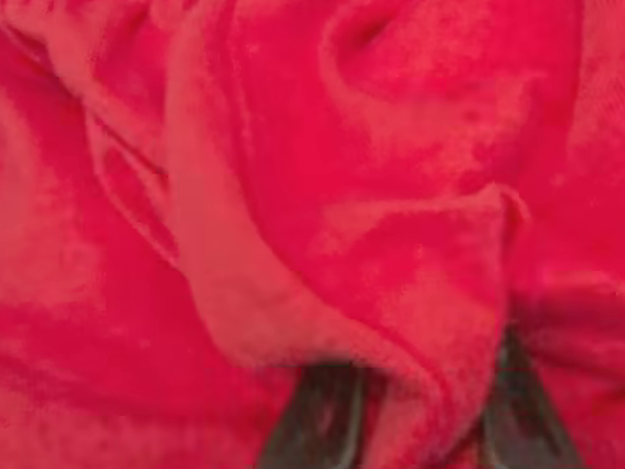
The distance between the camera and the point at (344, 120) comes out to 12 centimetres.
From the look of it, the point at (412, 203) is 11 centimetres from the camera.
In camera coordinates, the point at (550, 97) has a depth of 12 centimetres.
